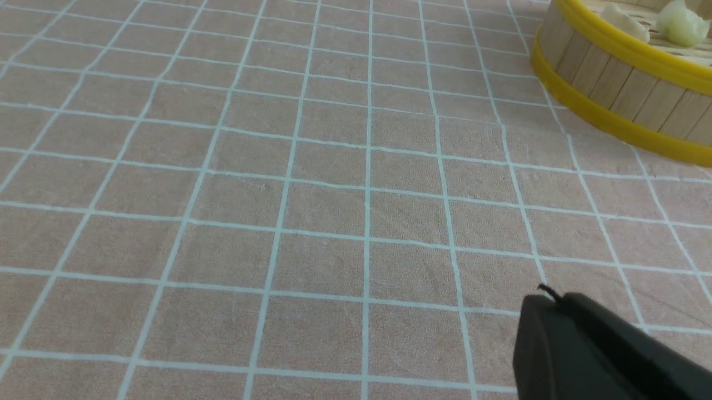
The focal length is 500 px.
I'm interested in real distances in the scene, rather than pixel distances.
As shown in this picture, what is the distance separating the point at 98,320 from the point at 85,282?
0.022 meters

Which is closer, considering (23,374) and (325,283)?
(23,374)

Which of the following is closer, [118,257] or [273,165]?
[118,257]

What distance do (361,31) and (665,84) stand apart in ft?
0.773

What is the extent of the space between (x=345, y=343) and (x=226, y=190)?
11.3 centimetres

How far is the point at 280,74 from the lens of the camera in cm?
37.2

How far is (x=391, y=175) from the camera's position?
1.020 feet

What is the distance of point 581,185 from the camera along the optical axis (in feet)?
1.083

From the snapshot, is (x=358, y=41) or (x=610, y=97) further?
(x=358, y=41)

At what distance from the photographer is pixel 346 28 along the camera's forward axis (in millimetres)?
437

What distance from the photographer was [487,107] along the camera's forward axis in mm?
381

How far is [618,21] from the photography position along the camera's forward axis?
407mm

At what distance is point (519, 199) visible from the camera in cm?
31.2

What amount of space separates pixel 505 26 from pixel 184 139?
0.331 metres

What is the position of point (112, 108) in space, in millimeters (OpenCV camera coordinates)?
(-155, -61, 317)

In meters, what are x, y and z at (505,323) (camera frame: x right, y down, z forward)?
(0.071, 0.057, 0.246)

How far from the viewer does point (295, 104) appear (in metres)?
0.348

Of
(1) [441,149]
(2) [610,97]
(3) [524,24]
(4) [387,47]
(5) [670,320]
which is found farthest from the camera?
(3) [524,24]

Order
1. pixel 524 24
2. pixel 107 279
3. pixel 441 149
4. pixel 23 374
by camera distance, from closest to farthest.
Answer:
1. pixel 23 374
2. pixel 107 279
3. pixel 441 149
4. pixel 524 24

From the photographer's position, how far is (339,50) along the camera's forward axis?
409 mm

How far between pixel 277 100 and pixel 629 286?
0.805ft

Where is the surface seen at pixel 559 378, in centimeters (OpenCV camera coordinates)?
(3.4, 2.9, 8.6)

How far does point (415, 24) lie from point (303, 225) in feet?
0.893
